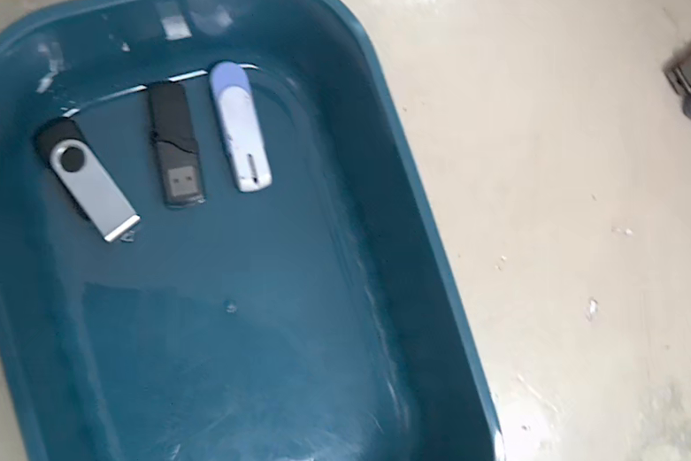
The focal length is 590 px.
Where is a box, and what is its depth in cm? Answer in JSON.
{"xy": [250, 356], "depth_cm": 27.7}
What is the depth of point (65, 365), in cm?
24.2
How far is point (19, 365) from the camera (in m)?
0.20
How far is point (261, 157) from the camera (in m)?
0.28
